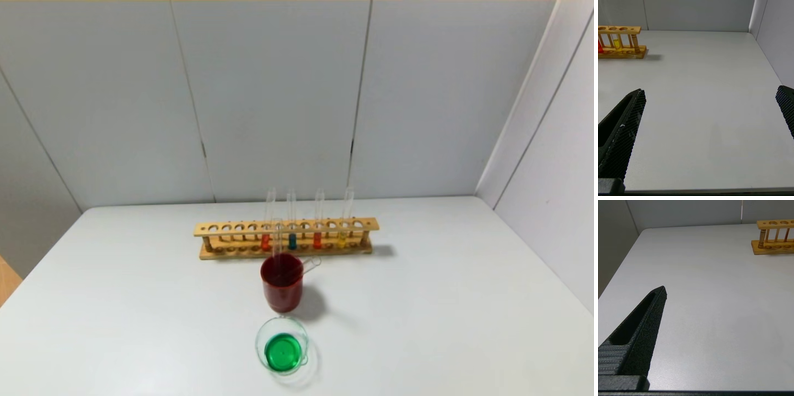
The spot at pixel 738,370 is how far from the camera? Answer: 27.7 cm.
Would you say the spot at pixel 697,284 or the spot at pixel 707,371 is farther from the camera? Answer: The spot at pixel 697,284.
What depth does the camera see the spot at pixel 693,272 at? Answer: 46.6 cm.
